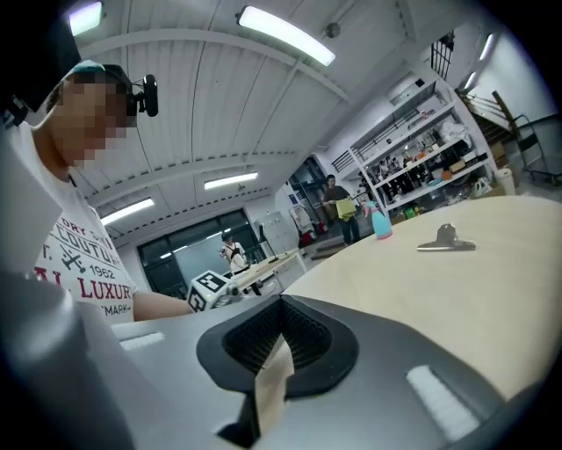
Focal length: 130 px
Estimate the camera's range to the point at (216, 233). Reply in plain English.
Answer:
The estimated depth of the point at (216, 233) from the camera is 3.74 meters.
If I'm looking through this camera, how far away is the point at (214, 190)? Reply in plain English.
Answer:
The distance from the camera to the point at (214, 190) is 3.06 meters.
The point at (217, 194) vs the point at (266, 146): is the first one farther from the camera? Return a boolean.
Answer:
True
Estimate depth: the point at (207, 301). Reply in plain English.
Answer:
The distance between the lens and the point at (207, 301) is 0.21 meters.
